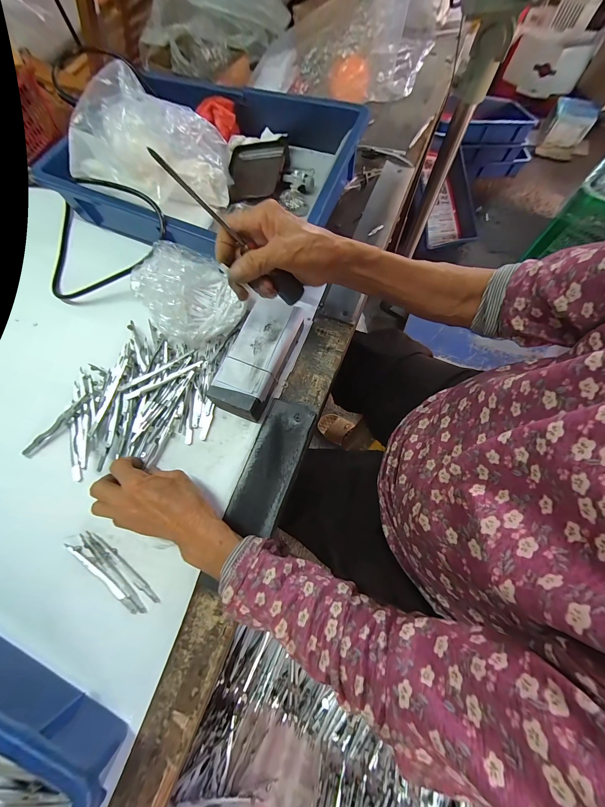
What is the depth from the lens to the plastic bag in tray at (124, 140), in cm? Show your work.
Opposite edges: (70, 118), (229, 181)
Real size across the line of sight ≈ 24.8 cm
Size in the image = sqrt((229 - 70)^2 + (181 - 118)^2) = 171 px
Focal length ≈ 280 px
Depth = focal length * real size / size in the image = 280 * 24.8 / 171 = 40.6 cm
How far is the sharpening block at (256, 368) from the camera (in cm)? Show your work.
Opposite edges: (283, 302), (229, 413)
Real size across the line of sight ≈ 15.6 cm
Size in the image = sqrt((283 - 229)^2 + (413 - 302)^2) = 123 px
Depth = focal length * real size / size in the image = 280 * 15.6 / 123 = 35.5 cm
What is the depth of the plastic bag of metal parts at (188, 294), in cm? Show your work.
Opposite edges: (154, 244), (216, 339)
Real size across the line of sight ≈ 15.1 cm
Size in the image = sqrt((216 - 154)^2 + (339 - 244)^2) = 113 px
Depth = focal length * real size / size in the image = 280 * 15.1 / 113 = 37.4 cm
